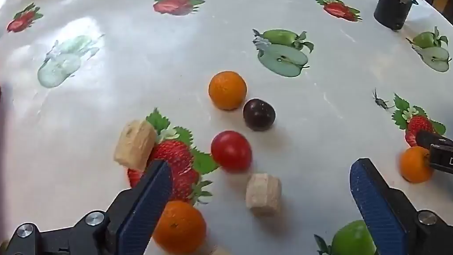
1. If someone named the wrong side of the beige block @ (263, 195) for the green round fruit @ (353, 245) from the camera's view, which side would the error say: left or right?
a) left
b) right
a) left
2. Which side edge of the image is the beige block @ (263, 195) not nearer to than the green round fruit @ (353, 245), right or left?
a) left
b) right
b) right
